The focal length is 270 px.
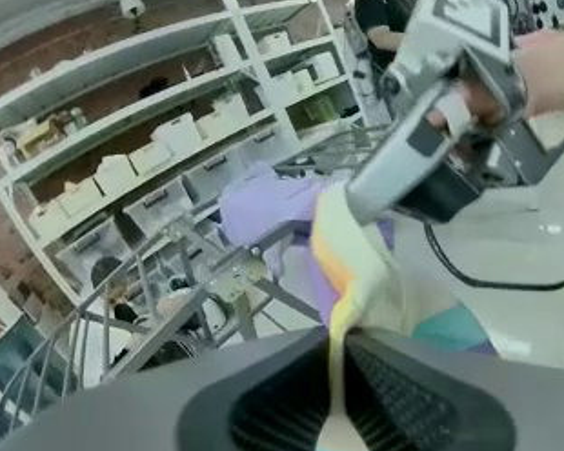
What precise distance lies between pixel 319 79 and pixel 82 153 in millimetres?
2160

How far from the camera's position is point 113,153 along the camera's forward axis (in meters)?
2.086

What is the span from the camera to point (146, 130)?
7.167 ft

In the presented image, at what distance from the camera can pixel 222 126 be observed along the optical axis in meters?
1.961

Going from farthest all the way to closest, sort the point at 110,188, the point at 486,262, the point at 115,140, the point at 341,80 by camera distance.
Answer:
the point at 341,80 > the point at 115,140 > the point at 110,188 > the point at 486,262

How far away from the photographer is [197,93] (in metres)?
2.191

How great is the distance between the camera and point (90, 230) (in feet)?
5.540

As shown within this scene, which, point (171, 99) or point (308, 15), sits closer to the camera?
point (171, 99)

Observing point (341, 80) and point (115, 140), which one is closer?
point (115, 140)

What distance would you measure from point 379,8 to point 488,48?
1646mm

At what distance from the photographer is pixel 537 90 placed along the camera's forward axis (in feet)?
0.481

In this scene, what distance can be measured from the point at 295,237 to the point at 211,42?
2523 mm

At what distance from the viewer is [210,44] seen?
225.1 cm

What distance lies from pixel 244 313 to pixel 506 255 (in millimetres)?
1338

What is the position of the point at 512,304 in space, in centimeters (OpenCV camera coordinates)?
(93.3, 36.2, 89.6)

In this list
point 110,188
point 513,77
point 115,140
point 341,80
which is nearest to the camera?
point 513,77

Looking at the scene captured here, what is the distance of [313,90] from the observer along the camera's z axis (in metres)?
2.335

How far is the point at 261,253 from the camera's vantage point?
40.0 cm

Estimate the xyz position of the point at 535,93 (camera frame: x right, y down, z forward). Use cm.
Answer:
(20.1, -10.4, 14.8)

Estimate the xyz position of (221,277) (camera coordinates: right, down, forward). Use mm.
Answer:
(-82, 69, 373)

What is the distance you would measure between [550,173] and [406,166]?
6.823ft

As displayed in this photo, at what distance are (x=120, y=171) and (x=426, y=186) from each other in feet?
6.179

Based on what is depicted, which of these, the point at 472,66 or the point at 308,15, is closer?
the point at 472,66
